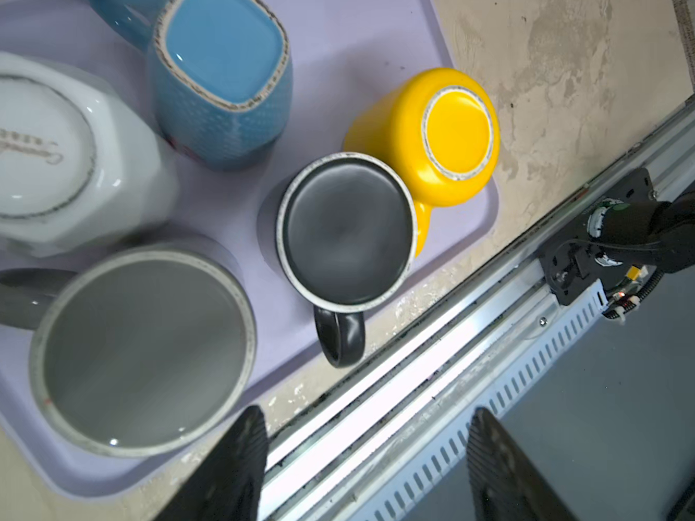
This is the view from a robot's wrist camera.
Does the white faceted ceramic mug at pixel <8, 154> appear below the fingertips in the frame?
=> No.
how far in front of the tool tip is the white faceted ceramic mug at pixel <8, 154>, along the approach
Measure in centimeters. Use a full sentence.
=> The gripper's remaining advance to be level with the white faceted ceramic mug at pixel <8, 154> is 5.4 cm.
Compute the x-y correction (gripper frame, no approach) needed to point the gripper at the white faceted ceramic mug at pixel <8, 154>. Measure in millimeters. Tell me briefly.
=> Move the gripper 123 mm left and 56 mm up.
